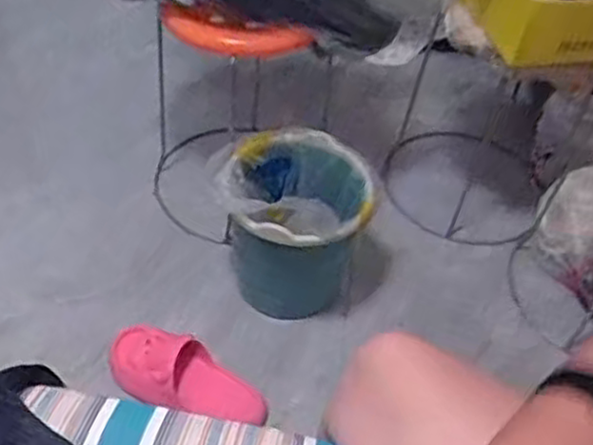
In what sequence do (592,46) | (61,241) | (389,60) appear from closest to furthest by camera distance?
1. (592,46)
2. (61,241)
3. (389,60)

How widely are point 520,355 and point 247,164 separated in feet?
1.92

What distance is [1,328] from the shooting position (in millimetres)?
1233

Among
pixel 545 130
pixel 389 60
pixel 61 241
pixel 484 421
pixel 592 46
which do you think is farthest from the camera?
pixel 389 60

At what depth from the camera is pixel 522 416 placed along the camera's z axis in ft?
1.07

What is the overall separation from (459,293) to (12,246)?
847 millimetres

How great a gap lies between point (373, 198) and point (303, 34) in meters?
0.29

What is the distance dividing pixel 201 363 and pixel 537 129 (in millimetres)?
1043

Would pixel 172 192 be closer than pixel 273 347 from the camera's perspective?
No

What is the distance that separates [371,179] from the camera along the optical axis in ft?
3.88

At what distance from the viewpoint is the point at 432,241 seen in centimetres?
144.9

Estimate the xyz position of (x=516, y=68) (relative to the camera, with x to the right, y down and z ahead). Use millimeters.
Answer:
(380, -266, 1248)

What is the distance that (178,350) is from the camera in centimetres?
112.2

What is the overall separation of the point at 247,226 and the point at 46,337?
436 mm

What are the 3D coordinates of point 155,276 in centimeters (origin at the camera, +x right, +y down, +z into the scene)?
(-25.6, 9.8, 130.9)

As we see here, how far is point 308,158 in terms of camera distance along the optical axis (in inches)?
48.06

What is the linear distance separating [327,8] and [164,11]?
273 millimetres

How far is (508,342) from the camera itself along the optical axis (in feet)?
4.25

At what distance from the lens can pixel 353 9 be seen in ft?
3.91

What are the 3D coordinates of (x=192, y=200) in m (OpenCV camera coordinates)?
(-0.206, -0.044, 1.429)

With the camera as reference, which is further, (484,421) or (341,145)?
(341,145)

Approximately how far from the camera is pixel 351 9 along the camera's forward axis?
1.19 metres

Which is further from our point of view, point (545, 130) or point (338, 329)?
point (545, 130)
